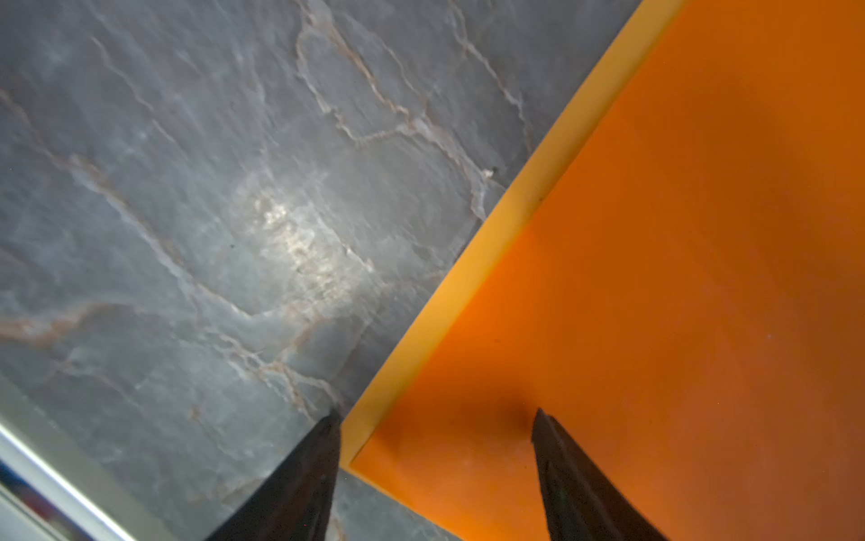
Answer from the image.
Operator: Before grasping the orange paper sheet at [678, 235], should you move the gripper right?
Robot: Yep
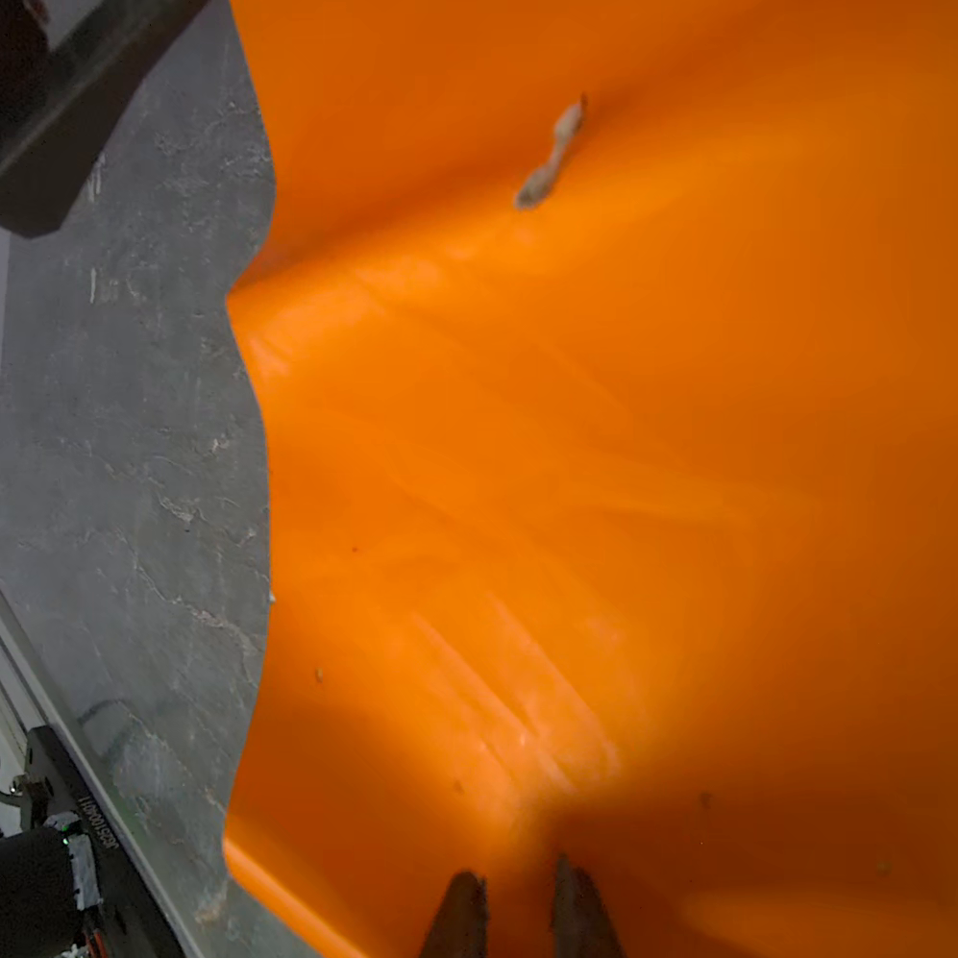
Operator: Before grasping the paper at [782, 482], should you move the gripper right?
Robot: Yep
